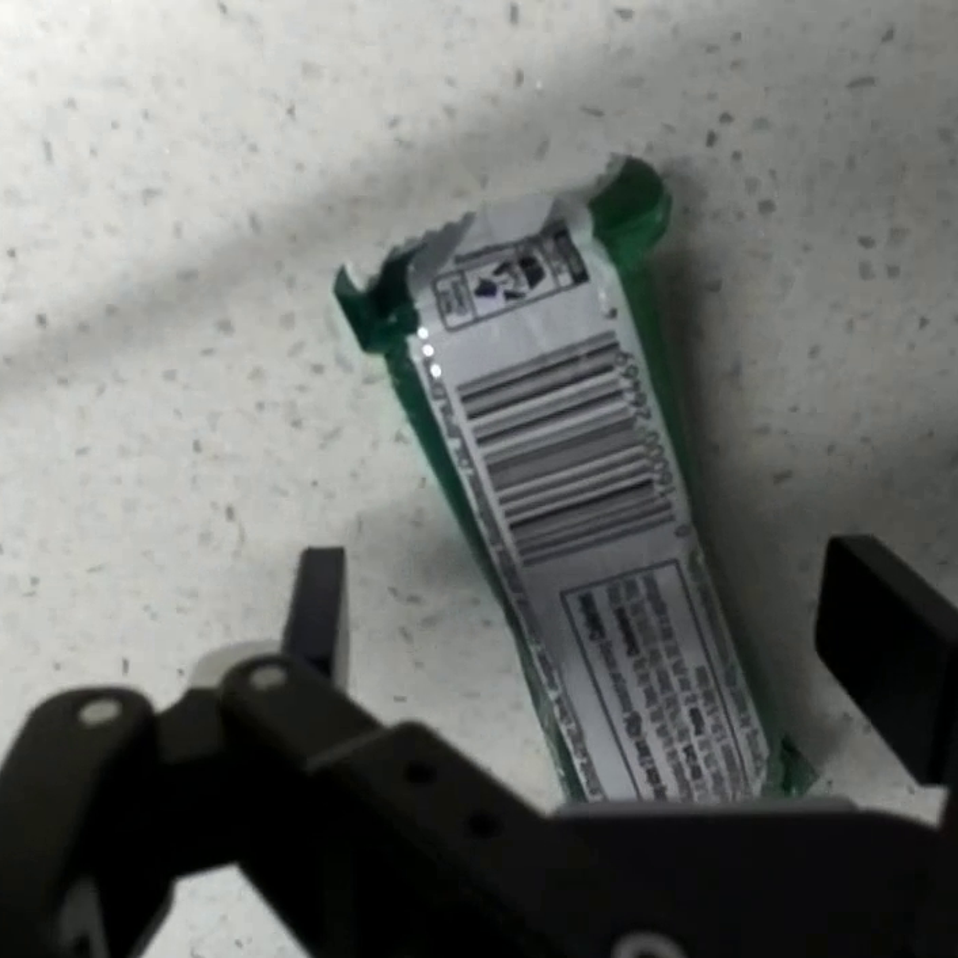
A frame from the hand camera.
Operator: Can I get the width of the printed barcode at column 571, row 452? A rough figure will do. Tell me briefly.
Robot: About 25 mm.
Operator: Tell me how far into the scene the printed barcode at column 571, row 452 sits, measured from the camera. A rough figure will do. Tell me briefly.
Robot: About 150 mm.
